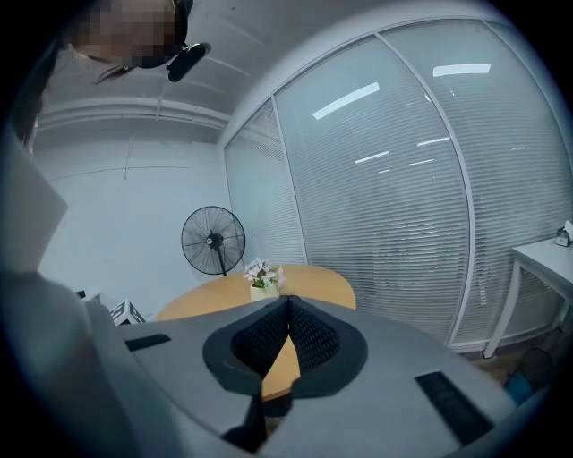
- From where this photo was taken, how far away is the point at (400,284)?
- approx. 64.5 cm
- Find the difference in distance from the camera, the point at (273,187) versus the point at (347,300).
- approx. 75.3 cm
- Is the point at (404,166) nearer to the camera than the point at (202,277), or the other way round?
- the point at (404,166)
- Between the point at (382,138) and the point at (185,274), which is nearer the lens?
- the point at (382,138)
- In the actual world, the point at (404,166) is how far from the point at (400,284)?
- approx. 67.9 cm
